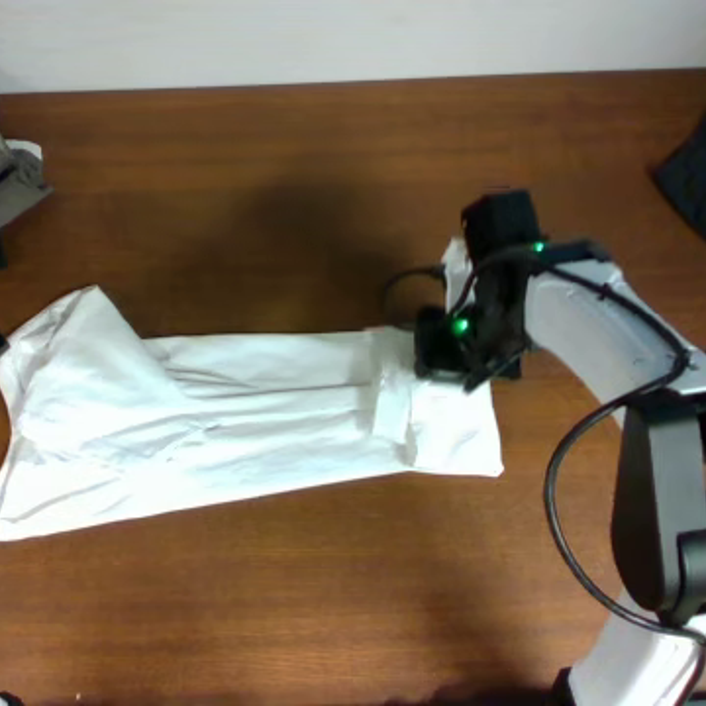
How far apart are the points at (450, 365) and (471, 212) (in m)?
0.143
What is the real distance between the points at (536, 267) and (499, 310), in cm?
5.0
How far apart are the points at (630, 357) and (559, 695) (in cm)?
31.8
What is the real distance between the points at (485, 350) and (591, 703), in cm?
29.6
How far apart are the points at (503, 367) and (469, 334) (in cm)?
7.3
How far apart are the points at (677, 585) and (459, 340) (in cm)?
36.0
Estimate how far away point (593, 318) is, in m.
0.594
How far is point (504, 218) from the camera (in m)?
0.753
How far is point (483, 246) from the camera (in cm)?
77.4
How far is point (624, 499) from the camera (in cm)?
52.1
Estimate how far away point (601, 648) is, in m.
0.639
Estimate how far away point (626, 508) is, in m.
0.520
